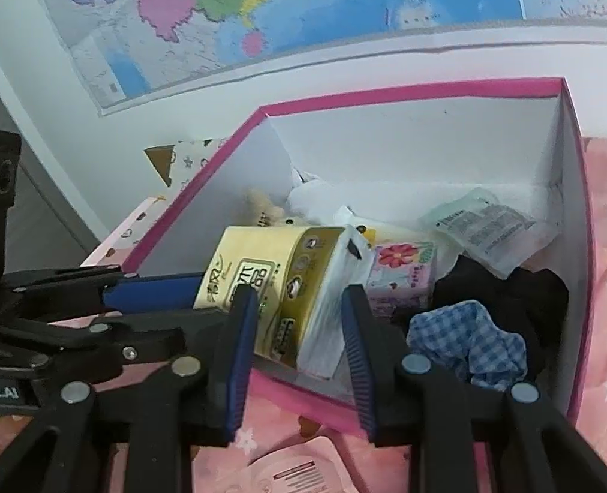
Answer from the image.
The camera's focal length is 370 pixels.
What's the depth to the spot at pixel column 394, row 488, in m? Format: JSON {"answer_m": 0.181}
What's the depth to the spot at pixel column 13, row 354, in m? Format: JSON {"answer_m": 0.086}
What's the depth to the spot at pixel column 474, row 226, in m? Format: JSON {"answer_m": 0.255}
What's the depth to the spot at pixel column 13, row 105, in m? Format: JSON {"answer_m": 1.002}
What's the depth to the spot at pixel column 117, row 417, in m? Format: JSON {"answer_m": 0.067}
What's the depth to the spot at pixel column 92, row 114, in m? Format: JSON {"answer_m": 0.715}
